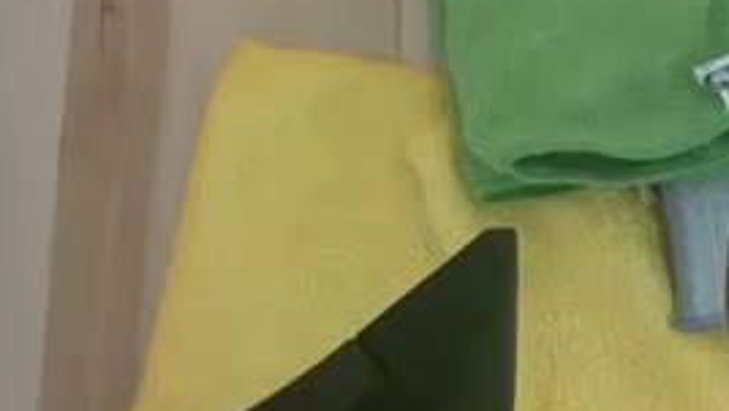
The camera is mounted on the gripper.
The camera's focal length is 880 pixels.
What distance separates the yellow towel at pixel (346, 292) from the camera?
349 mm
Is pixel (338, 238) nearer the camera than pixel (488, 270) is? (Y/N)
N
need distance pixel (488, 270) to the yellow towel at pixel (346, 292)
259 mm
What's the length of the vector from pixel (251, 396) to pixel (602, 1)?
197 mm
